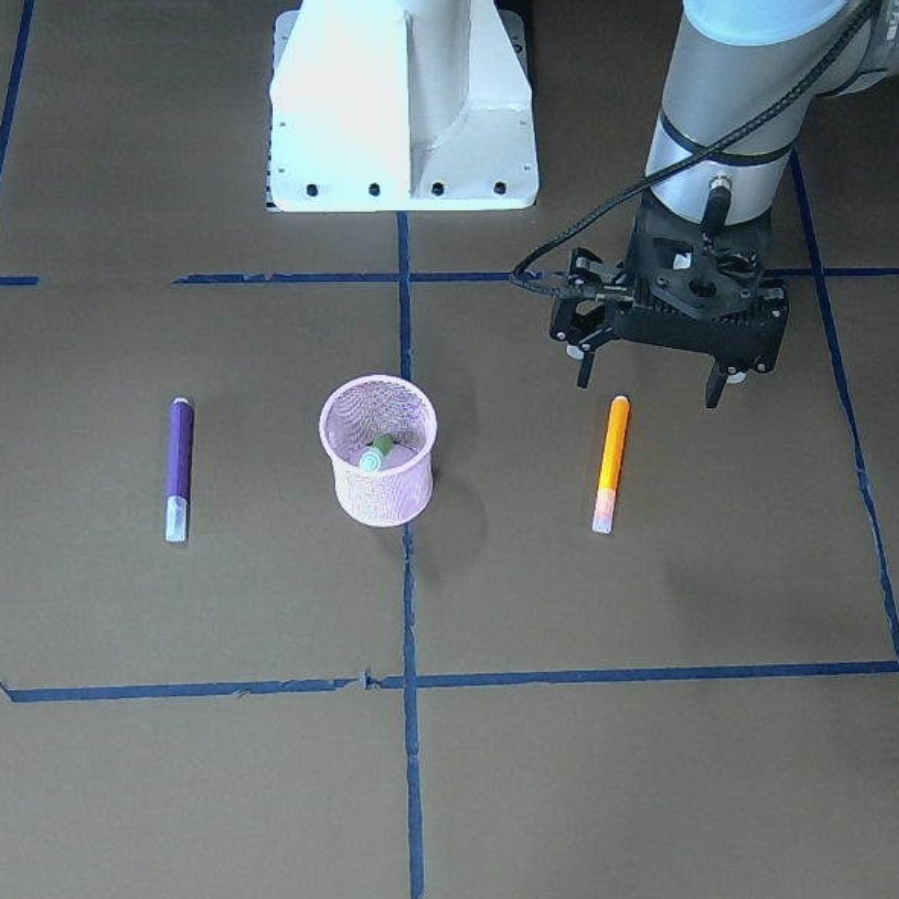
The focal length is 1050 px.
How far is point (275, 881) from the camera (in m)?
0.770
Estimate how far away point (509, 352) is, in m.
0.968
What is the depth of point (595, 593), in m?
0.875
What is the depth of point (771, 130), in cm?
53.7
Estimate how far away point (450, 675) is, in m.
0.838
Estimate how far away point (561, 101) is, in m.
1.095
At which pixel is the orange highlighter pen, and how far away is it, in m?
(617, 433), 0.927 m
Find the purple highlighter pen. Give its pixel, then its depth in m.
(180, 450), 0.901 m
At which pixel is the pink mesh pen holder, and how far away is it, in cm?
(380, 430), 90.1 cm
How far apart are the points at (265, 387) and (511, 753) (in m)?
0.392
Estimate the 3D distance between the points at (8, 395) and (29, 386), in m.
0.019
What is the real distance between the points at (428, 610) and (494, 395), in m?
0.215
